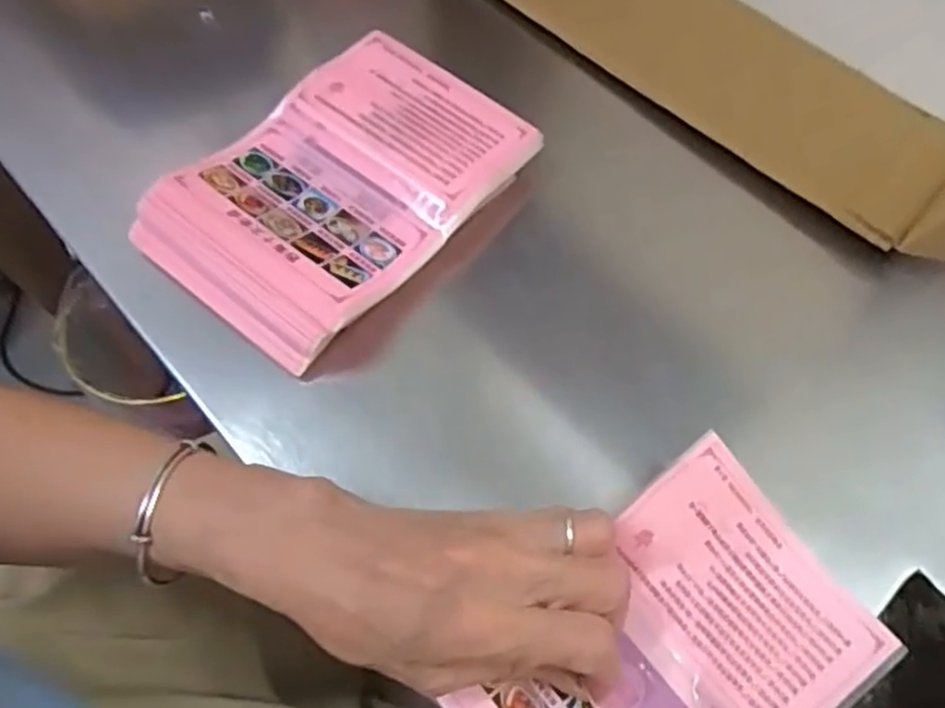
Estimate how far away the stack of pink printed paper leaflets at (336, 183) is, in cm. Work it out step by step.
Opposite edges: (207, 307), (453, 74)
True size ≈ 17.7 cm
Size in pixels = √((453 − 207)² + (307 − 74)²) = 339 px
Focal length ≈ 730 px
Distance = focal length × true size ÷ size in pixels = 730 × 17.7 ÷ 339 = 38.1 cm
